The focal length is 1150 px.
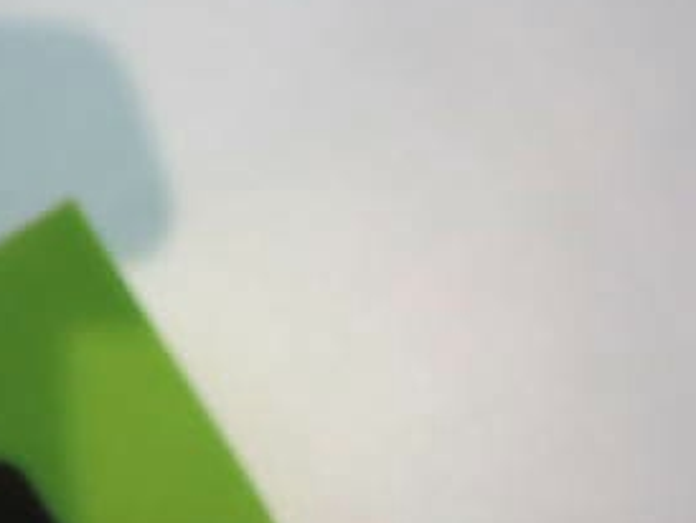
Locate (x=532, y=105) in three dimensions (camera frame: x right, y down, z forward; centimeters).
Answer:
(2.1, -1.8, 13.9)

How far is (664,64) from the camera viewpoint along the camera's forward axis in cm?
14.1

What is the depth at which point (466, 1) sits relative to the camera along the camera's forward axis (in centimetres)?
13.8

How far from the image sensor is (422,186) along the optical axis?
0.449 ft

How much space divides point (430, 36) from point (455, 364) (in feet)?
0.125

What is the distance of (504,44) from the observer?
139 millimetres

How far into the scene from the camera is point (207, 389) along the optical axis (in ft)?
0.434

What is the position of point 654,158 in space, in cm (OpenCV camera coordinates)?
(3.5, -1.2, 14.1)

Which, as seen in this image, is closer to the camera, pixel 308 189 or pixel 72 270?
pixel 72 270

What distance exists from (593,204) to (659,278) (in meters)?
0.012

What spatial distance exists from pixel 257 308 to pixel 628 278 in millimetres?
44

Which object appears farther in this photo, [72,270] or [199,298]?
[199,298]

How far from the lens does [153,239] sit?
132 millimetres

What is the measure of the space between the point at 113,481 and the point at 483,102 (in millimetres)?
76

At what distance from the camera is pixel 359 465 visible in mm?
135

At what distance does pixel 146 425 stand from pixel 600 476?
7.6 cm

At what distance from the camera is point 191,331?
0.132 metres

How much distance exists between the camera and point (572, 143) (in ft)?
0.458

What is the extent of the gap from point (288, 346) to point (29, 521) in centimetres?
6.0

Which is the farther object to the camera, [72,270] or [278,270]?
[278,270]

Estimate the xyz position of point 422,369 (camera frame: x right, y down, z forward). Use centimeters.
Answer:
(0.9, 1.3, 13.6)
